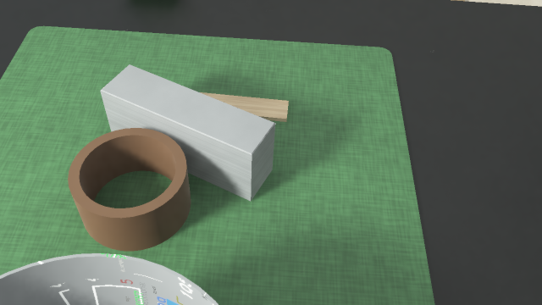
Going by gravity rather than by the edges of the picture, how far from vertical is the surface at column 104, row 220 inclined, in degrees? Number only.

1

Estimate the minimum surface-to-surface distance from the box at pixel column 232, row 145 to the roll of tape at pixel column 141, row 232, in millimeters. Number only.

4

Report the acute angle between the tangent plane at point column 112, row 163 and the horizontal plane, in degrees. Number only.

90

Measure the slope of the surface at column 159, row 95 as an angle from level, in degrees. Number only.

0

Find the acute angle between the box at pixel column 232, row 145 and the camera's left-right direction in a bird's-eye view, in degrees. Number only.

27

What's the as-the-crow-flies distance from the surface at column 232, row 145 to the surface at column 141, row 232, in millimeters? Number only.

99

